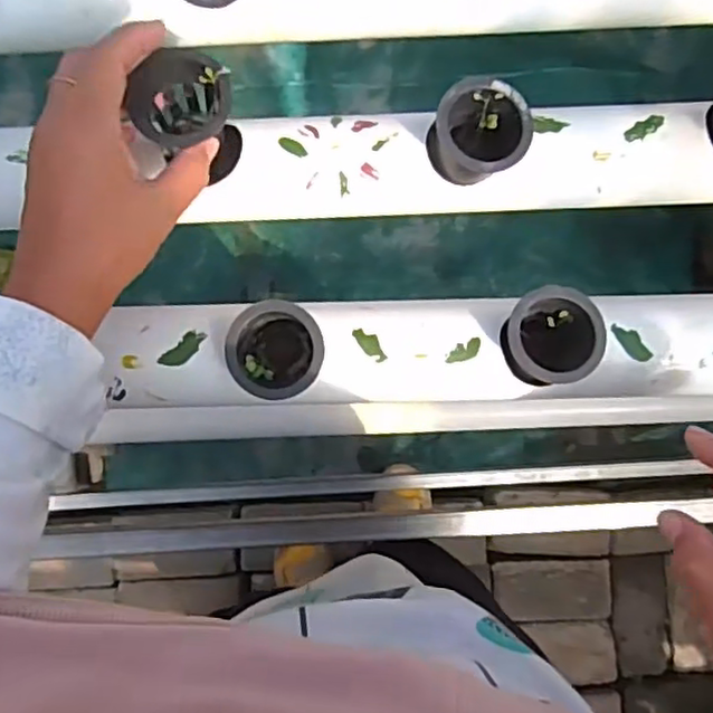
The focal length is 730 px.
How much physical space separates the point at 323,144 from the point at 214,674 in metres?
0.279

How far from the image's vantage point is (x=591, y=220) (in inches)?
56.54

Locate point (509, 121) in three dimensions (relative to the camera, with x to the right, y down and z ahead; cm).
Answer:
(8.3, -12.8, 40.2)

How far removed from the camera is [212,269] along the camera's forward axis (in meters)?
1.413

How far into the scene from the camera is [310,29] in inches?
17.39

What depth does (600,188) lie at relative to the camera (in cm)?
43.0

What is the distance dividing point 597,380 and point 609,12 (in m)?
0.226

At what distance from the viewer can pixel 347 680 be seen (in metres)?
0.292

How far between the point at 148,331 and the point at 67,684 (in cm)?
19.5

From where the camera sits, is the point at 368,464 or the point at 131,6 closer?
the point at 131,6

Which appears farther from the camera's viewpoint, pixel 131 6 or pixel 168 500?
pixel 168 500

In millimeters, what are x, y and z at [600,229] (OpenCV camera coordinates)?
(479, -248, 1448)

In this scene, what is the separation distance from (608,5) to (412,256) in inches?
38.45

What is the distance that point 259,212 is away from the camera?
0.426 m

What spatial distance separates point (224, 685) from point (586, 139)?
0.339 metres

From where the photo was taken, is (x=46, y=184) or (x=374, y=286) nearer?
(x=46, y=184)

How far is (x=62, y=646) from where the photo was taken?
0.271m

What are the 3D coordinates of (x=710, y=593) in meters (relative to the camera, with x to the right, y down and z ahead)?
(0.155, 0.104, 0.322)

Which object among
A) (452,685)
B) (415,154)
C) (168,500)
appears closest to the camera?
(452,685)

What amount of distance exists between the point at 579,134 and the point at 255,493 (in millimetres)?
869

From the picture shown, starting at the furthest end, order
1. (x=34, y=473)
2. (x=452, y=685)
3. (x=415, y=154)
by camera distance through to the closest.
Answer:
(x=415, y=154) → (x=34, y=473) → (x=452, y=685)

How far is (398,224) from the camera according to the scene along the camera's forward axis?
56.62 inches

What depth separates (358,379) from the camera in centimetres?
40.4
